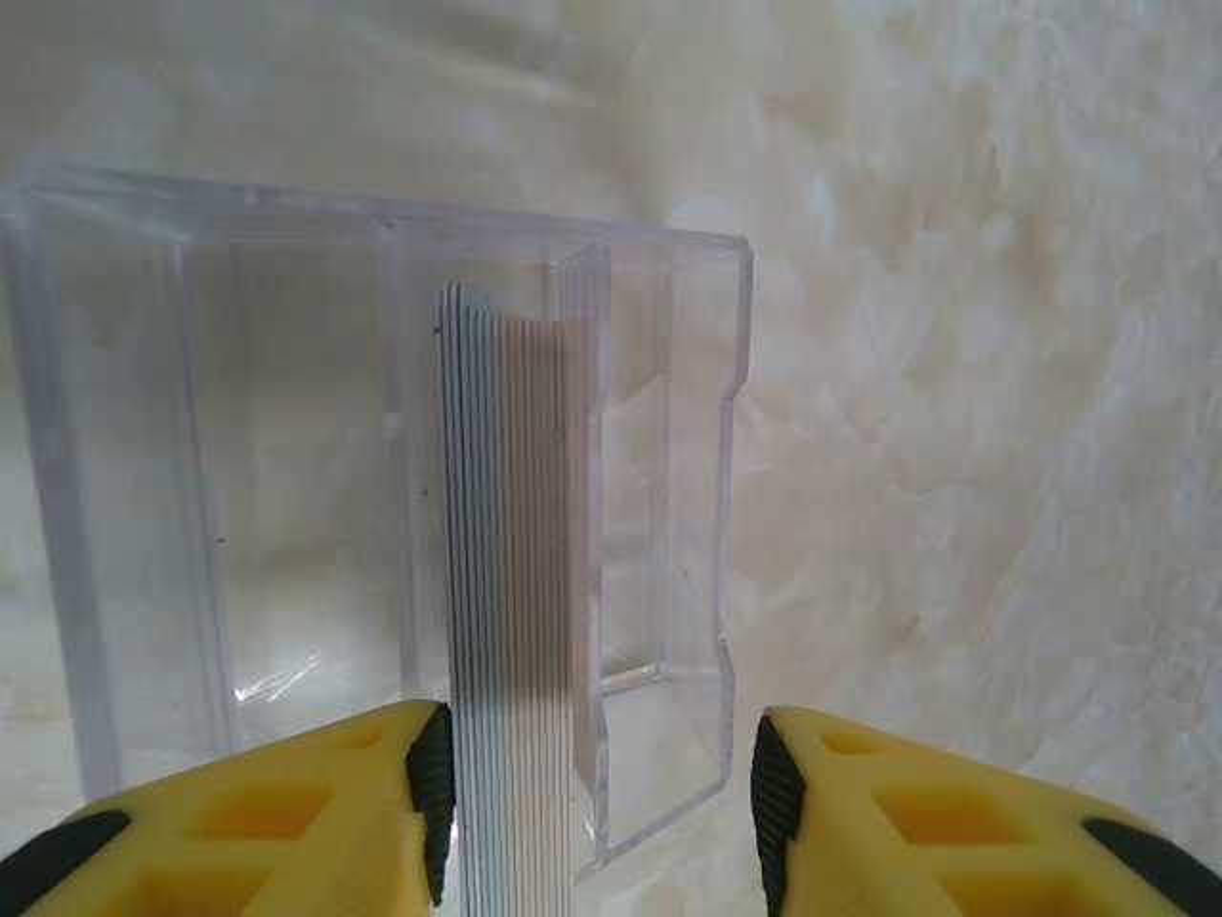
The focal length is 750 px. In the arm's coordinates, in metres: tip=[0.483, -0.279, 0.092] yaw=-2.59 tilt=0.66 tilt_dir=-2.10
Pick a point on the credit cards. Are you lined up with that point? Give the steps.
Credit cards: pixel (512, 575)
Where the gripper would land, going straight down: (569, 712)
Gap right in the image: about -0.009 m
Gap up in the image: about 0.021 m
Image right, in the arm's axes = (cos(yaw), sin(yaw)) = (cos(-2.59), sin(-2.59)) = (-0.852, -0.524)
Image up, in the arm's axes = (-sin(yaw), cos(yaw)) = (0.524, -0.852)
Move = gap right * image right + gap up * image up = -0.009 * (-0.852, -0.524) + 0.021 * (0.524, -0.852) = (0.019, -0.013) m
Target = tip + move = (0.483, -0.279) + (0.019, -0.013) = (0.502, -0.292) m
Length of the move = sqrt(0.019^2 + (-0.013)^2) = 0.023 m
Lined up (within 0.02 m)? 0.023 >= 0.02, so no
